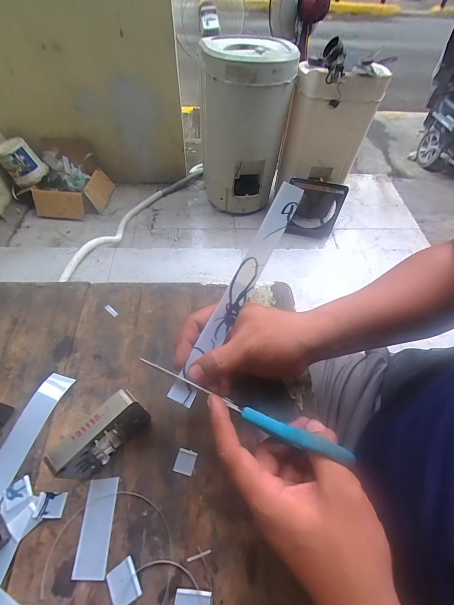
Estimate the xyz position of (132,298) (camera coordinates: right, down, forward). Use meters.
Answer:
(-0.128, -0.005, 0.376)

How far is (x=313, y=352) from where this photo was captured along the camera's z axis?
0.27 metres

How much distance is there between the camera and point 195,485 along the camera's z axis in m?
0.26

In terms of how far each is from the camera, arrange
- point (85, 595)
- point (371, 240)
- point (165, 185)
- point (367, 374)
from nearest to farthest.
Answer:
point (85, 595)
point (367, 374)
point (371, 240)
point (165, 185)

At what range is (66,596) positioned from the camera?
0.723ft

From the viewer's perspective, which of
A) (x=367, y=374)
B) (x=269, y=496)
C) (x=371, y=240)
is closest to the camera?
(x=269, y=496)

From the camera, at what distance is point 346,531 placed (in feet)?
0.55

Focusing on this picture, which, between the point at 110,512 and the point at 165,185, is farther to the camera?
the point at 165,185

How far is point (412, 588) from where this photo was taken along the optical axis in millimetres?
214

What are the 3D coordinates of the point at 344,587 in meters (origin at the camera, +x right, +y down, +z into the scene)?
(0.067, 0.164, 0.160)

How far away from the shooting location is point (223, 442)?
0.21 metres

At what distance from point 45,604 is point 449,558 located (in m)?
0.32

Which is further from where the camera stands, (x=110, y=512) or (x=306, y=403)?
(x=306, y=403)

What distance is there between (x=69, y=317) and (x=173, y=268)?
949 mm

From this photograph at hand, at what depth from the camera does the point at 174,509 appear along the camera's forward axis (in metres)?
0.25

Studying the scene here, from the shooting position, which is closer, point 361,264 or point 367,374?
point 367,374

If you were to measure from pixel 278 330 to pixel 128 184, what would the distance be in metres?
2.07

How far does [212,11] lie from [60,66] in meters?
1.00

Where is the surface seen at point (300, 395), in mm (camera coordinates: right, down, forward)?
(83, 105, 313)

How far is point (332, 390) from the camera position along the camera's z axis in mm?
469

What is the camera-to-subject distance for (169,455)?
27.6 cm

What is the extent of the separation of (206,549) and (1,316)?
351 mm

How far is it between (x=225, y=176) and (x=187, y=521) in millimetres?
1622
